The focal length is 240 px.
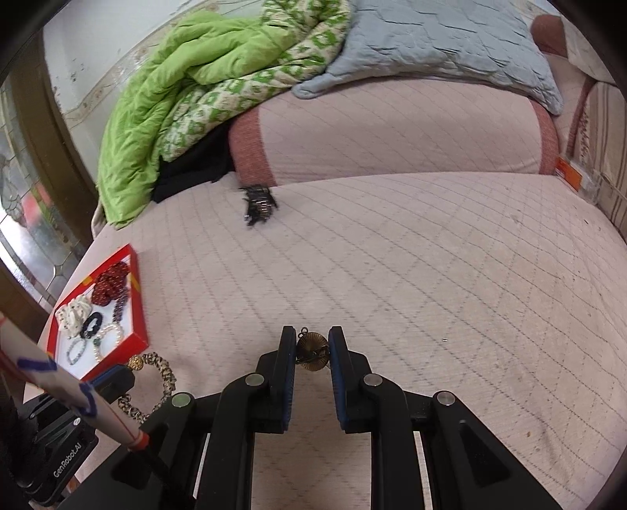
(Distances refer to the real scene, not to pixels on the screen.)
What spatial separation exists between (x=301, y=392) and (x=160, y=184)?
0.604 meters

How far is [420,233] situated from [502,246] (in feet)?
0.375

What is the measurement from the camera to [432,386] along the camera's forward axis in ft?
0.525

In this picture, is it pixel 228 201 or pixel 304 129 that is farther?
pixel 228 201

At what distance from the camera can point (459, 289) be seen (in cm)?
21.1

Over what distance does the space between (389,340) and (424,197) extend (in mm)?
238

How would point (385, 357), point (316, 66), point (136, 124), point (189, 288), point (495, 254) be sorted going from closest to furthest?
point (385, 357) < point (495, 254) < point (189, 288) < point (316, 66) < point (136, 124)

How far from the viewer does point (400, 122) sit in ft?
1.177

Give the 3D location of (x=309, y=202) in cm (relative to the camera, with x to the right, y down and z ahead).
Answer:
(0.0, -11.0, 37.6)

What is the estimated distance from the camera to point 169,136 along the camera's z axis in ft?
1.489

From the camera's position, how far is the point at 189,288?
29.6 cm

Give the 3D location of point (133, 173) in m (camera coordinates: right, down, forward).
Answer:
(-0.450, -0.250, 0.459)

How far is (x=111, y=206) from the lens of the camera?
0.481 meters

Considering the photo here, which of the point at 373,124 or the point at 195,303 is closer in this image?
the point at 195,303

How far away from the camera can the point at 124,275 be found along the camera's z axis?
0.335m

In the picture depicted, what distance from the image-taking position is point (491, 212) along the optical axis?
0.273 metres

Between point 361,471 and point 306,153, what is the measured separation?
18.86 inches
